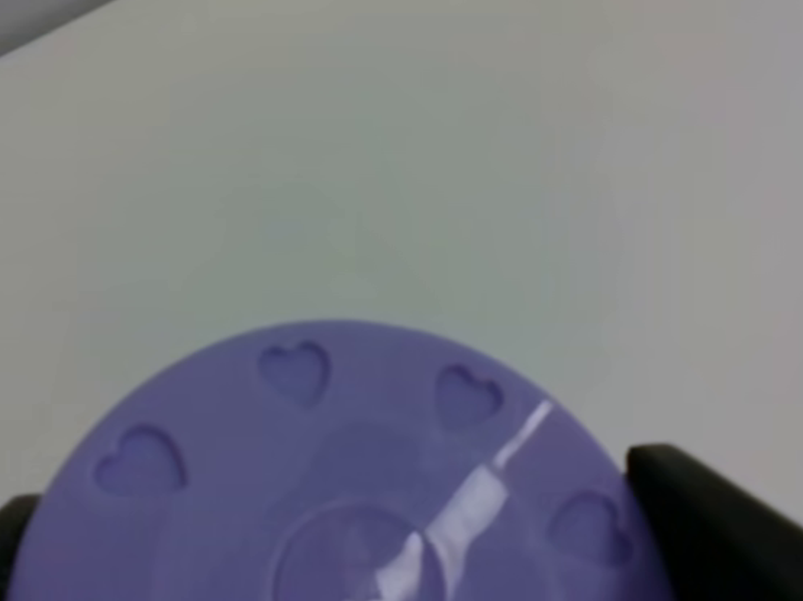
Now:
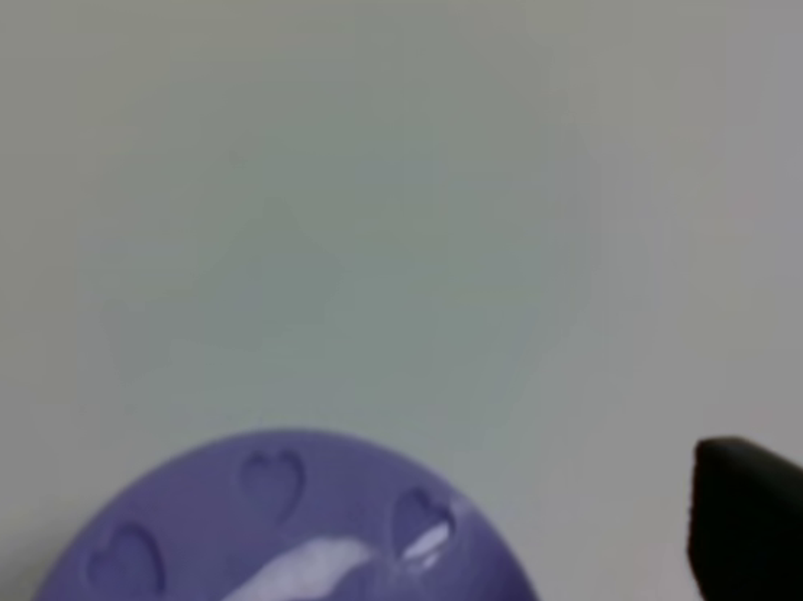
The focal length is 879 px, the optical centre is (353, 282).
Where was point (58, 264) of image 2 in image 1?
[17, 399]
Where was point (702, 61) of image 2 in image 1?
[636, 122]
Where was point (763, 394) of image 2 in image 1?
[733, 445]
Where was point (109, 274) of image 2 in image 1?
[67, 402]
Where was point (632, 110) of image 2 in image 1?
[572, 178]
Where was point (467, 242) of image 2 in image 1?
[420, 327]
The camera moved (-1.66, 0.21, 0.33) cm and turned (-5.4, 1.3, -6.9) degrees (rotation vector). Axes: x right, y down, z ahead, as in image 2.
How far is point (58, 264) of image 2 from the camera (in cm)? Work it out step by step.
In image 1: (17, 399)
Lens distortion: small
Corrected for the turn = (17, 399) rotated by (5.4, -1.3, 6.9) degrees = (-11, 274)
Disparity in x = -11 − 58 = -69 px
Pixels from centre = -11 − 353 = -364 px
Depth = (focal length × move right − pixels from centre × move ahead) ÷ disparity = (879 × (-1.66) − (-364) × 0.33) ÷ (-69) = (-1459.14 − (-120.12)) ÷ (-69) = -1339.02 ÷ (-69) = 19.4 cm
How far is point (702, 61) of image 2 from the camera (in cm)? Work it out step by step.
In image 1: (636, 122)
Lens distortion: small
Corrected for the turn = (636, 122) rotated by (5.4, -1.3, 6.9) degrees = (642, 71)
Disparity in x = 642 − 702 = -60 px
Pixels from centre = 642 − 353 = 289 px
Depth = (focal length × move right − pixels from centre × move ahead) ÷ disparity = (879 × (-1.66) − 289 × 0.33) ÷ (-60) = (-1459.14 − 95.37) ÷ (-60) = -1554.51 ÷ (-60) = 25.9 cm
